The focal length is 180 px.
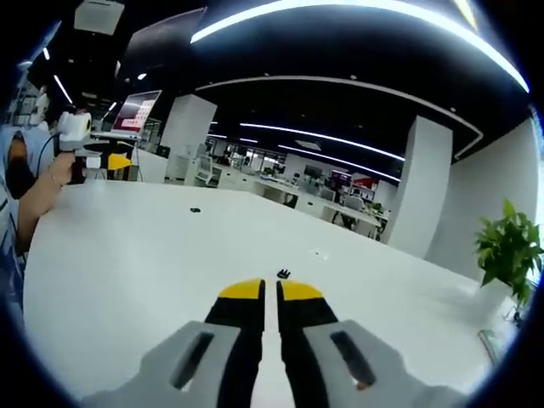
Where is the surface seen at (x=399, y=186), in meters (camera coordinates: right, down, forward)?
(1.946, -0.267, 2.223)

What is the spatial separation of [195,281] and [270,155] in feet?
14.76

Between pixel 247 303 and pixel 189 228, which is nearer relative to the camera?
pixel 247 303

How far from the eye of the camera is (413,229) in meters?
1.77

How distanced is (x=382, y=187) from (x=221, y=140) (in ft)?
14.75

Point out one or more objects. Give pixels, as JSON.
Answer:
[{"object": "plant", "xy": [508, 246]}]

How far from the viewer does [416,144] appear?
1718mm

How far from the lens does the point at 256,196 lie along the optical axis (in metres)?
1.12

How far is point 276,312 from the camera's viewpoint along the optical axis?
211 millimetres

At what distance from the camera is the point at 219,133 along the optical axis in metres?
4.65

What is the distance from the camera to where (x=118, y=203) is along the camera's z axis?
1.124ft

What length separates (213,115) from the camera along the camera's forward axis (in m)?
4.32

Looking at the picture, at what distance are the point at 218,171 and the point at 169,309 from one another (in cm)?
332.4

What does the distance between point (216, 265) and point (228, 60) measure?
10.948ft

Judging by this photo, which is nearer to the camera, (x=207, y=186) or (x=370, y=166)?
(x=207, y=186)

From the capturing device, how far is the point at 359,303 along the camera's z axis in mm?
266

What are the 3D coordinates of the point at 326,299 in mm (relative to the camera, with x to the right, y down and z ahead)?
(93, 163, 265)

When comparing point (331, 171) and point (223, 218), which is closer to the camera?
point (223, 218)
